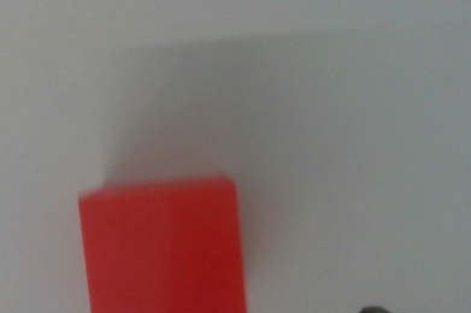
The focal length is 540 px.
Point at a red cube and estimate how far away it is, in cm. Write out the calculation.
Position in the image: (162, 229)
Endpoints: (87, 272), (241, 258)
Apparent size = sqrt((241 - 87)**2 + (272 - 258)**2) = 155 px
Physical size ~ 4.7 cm
Depth = focal length * physical size / apparent size = 540 * 4.7 / 155 = 16.4 cm
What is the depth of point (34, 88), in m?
0.215
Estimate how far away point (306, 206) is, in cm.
21.7
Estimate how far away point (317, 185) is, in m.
0.216
